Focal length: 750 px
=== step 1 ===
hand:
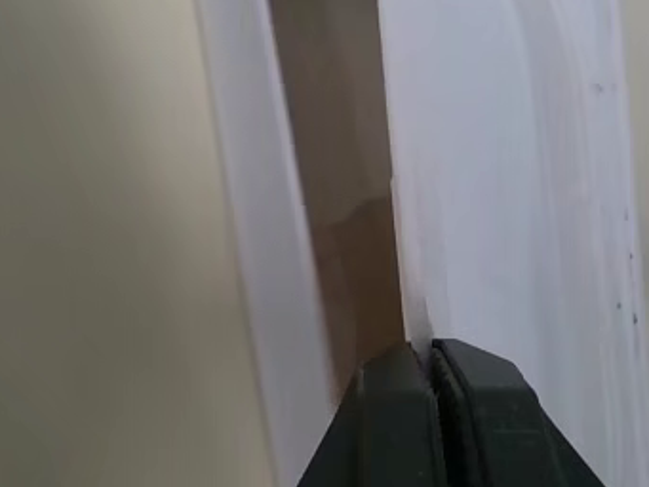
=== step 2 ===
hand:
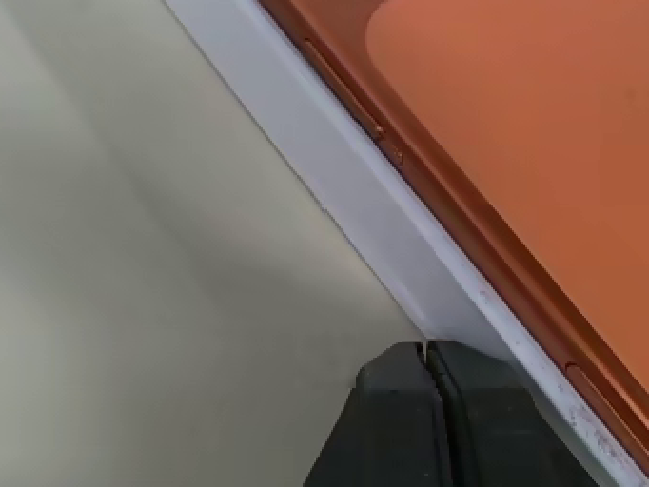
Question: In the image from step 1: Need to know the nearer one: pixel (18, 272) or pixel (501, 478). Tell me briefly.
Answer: Pixel (501, 478) is the nearer one.

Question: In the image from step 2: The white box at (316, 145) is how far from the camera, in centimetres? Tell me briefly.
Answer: Maybe 10.1 cm.

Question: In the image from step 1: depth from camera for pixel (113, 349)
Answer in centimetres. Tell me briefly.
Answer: Looks like 13.3 cm.

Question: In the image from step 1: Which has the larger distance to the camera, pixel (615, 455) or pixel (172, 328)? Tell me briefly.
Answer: Pixel (615, 455), I'd say.

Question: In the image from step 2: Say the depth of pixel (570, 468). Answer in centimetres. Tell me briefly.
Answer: Looks like 6.8 cm.

